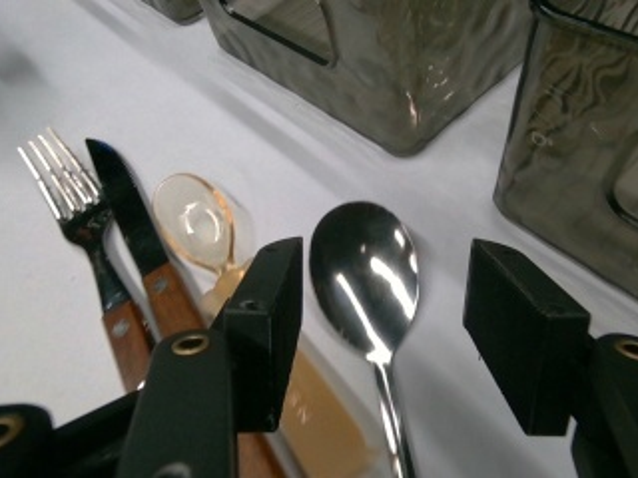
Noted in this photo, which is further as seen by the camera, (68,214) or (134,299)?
(68,214)

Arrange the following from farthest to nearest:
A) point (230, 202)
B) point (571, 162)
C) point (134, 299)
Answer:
point (230, 202) > point (134, 299) > point (571, 162)

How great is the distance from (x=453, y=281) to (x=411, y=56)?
0.08 metres

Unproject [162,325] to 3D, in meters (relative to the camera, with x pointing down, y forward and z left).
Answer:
(0.030, 0.151, 0.053)

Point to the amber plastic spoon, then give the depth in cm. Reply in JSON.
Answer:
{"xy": [194, 220], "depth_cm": 18.5}

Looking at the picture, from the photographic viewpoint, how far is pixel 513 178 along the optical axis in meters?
0.14

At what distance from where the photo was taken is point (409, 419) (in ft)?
0.41

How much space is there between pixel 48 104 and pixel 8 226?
0.294ft

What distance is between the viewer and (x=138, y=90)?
9.78 inches

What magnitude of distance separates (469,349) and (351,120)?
4.21 inches

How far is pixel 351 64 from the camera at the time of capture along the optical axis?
0.522 ft

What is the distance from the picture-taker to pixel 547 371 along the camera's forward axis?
6.5cm

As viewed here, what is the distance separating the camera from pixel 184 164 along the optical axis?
207 mm

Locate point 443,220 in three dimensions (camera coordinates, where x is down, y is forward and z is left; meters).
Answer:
(-0.007, 0.160, -0.047)

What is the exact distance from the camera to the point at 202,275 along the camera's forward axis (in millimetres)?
169

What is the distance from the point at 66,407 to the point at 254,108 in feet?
0.49

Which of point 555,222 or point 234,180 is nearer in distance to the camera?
point 555,222

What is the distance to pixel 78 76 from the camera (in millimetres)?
271
